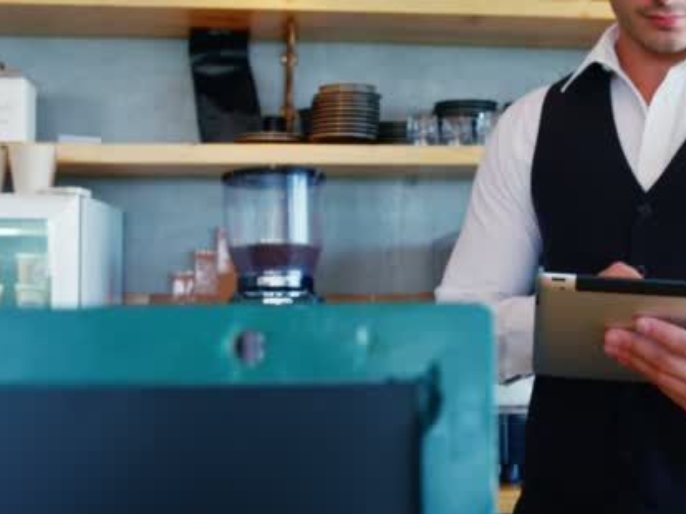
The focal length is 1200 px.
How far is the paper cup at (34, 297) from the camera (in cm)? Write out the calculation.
Opposite edges: (14, 294), (48, 294)
Physical span ≈ 7.5 cm
Span in pixels = 48 − 14 = 34 px
Depth = focal length × physical span ÷ span in pixels = 1200 × 7.5 ÷ 34 = 264.7 cm
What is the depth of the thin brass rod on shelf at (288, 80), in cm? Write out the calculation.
Opposite edges: (288, 14), (288, 132)
Physical span ≈ 28.7 cm
Span in pixels = 132 − 14 = 118 px
Depth = focal length × physical span ÷ span in pixels = 1200 × 28.7 ÷ 118 = 291.9 cm
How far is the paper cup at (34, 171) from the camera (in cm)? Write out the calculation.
Opposite edges: (31, 142), (31, 192)
Physical span ≈ 11.3 cm
Span in pixels = 192 − 142 = 50 px
Depth = focal length × physical span ÷ span in pixels = 1200 × 11.3 ÷ 50 = 271.2 cm
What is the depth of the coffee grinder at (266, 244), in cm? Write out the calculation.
Opposite edges: (272, 166), (272, 304)
Physical span ≈ 33.5 cm
Span in pixels = 304 − 166 = 138 px
Depth = focal length × physical span ÷ span in pixels = 1200 × 33.5 ÷ 138 = 291.3 cm
